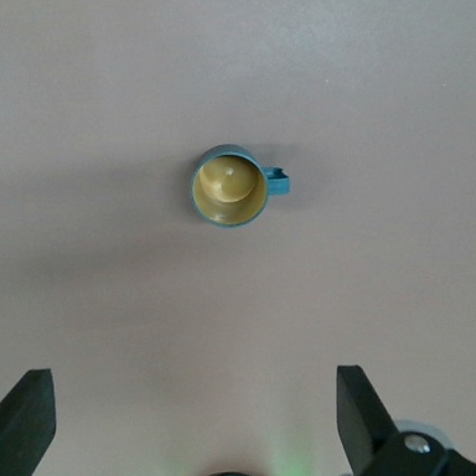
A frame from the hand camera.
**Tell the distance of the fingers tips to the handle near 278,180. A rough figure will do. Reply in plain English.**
The gap is 0.37 meters.

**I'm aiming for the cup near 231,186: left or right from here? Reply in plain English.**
That's right.

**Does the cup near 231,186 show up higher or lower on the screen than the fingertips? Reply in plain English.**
The cup near 231,186 is higher in the picture.

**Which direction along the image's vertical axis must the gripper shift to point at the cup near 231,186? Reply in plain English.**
Up, in the image.

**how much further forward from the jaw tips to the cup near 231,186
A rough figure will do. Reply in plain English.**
0.43 meters ahead.

